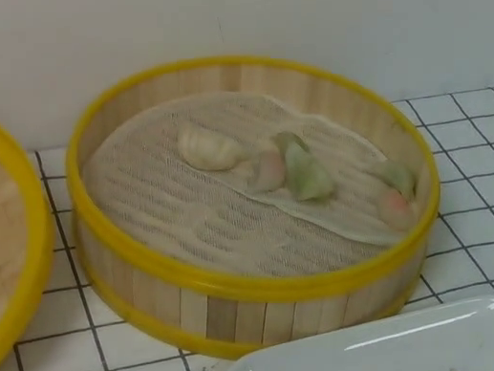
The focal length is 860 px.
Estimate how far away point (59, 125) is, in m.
0.672
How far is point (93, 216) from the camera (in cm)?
53.7
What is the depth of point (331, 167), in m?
0.672
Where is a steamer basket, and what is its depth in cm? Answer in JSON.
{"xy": [215, 312], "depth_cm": 53.2}
